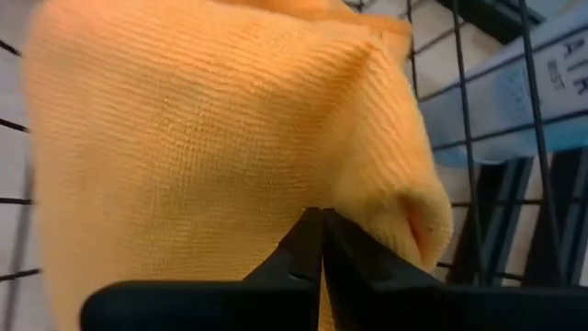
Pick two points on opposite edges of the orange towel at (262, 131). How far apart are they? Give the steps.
True size: about 13.9 cm
Edge pixels: (34, 170), (416, 106)
Size in pixels = sqrt((416 - 34)^2 + (170 - 106)^2) = 387 px
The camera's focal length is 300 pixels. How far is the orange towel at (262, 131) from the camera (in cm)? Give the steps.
Distance = focal length * true size / size in pixels = 300 * 13.9 / 387 = 10.8 cm
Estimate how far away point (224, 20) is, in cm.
10.3
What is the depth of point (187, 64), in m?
0.098
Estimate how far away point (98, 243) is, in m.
0.110
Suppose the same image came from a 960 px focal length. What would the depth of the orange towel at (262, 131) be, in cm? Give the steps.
Distance = focal length * true size / size in pixels = 960 * 13.9 / 387 = 34.5 cm
